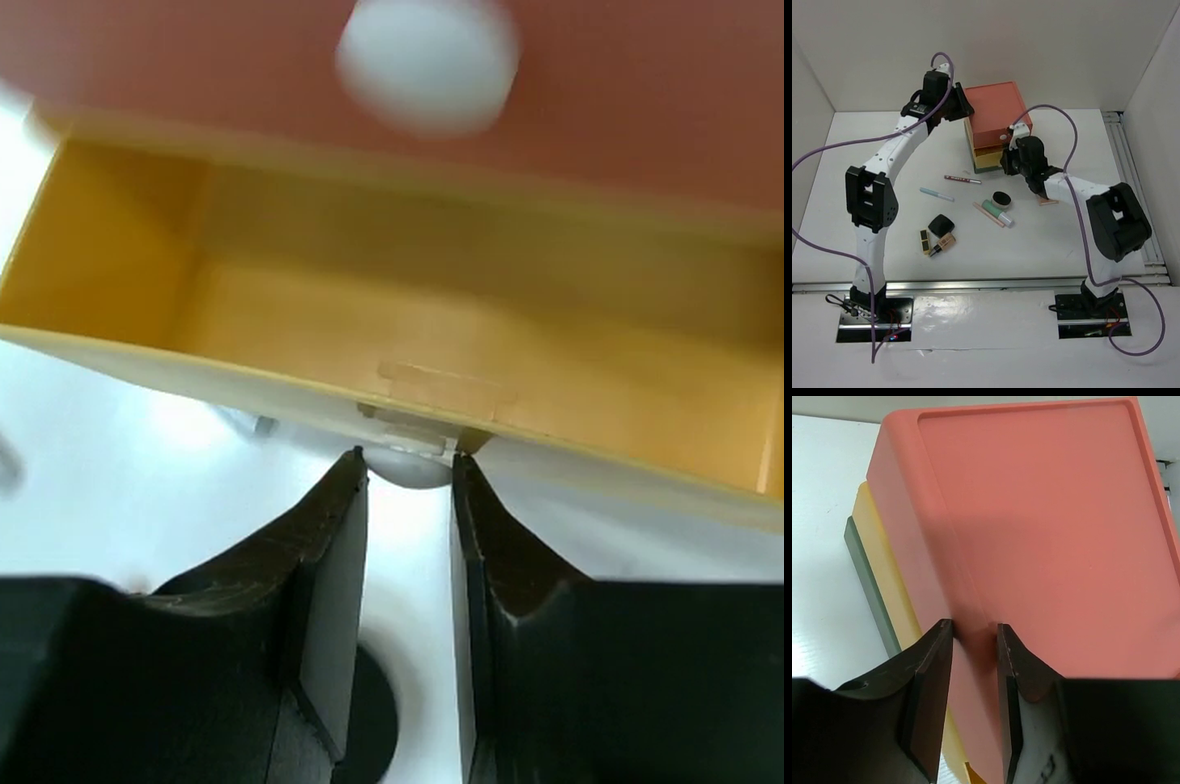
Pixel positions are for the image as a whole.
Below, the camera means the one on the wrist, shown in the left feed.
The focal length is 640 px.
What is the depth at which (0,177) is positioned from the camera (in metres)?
0.315

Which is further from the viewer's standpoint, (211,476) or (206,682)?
(211,476)

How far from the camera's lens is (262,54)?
3.44 inches

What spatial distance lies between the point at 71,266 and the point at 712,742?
0.506 feet

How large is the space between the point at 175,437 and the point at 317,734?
20.4 centimetres

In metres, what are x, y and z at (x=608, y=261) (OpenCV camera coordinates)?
(0.056, -0.034, 0.162)

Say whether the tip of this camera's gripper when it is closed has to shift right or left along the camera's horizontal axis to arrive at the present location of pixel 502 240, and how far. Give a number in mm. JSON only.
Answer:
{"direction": "right", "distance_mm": 25}

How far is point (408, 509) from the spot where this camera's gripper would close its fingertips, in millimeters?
105

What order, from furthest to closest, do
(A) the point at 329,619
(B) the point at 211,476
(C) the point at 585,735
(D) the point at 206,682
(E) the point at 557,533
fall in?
(B) the point at 211,476
(E) the point at 557,533
(A) the point at 329,619
(D) the point at 206,682
(C) the point at 585,735

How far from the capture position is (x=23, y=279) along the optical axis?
0.450 ft

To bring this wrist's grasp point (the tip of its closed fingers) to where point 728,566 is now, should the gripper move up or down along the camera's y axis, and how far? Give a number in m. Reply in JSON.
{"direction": "down", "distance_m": 0.046}

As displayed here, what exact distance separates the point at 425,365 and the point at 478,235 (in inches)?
1.48

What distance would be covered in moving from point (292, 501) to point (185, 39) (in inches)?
7.58

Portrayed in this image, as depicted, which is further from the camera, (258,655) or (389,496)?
(389,496)

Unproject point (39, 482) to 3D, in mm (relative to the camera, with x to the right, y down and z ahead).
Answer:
(-148, 38, 279)

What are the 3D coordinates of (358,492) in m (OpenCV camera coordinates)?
(-0.006, 0.019, 0.123)

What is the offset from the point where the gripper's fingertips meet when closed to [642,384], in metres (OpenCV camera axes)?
(0.060, -0.020, 0.012)

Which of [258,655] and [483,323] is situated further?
[483,323]

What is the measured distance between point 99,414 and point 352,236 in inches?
6.41

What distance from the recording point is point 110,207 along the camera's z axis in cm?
15.4

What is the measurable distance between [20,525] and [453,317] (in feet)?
0.705

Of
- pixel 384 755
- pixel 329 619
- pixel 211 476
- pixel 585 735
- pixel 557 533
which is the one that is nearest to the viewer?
pixel 585 735

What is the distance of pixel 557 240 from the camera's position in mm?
165

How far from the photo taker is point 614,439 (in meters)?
0.161

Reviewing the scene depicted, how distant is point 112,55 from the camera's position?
9.9 centimetres

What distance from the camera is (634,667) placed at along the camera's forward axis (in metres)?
0.030

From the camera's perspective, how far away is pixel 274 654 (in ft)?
0.210
